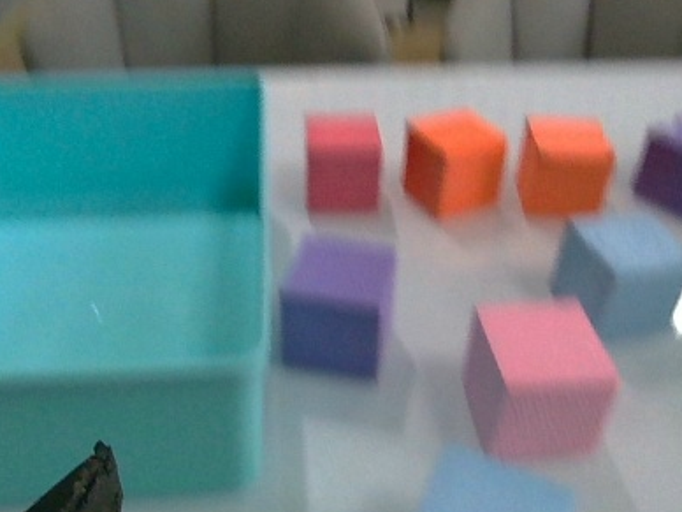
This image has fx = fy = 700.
1. Now find how far the point at (x=463, y=231) is from the point at (x=584, y=20). Measure in meters. A rough figure will do.
0.61 m
2. Which of these two is further from the camera: the point at (x=11, y=312), the point at (x=43, y=14)?
I'd go with the point at (x=43, y=14).
3. Compared with the point at (x=584, y=20), is the point at (x=197, y=250) farther from the camera? (yes/no)
no
4. Quick one: depth of the point at (x=468, y=254) in meters? A rough figure will do.
Around 0.54 m.
5. The point at (x=463, y=231) or the point at (x=234, y=11): which one is nearer the camera?
That's the point at (x=463, y=231).
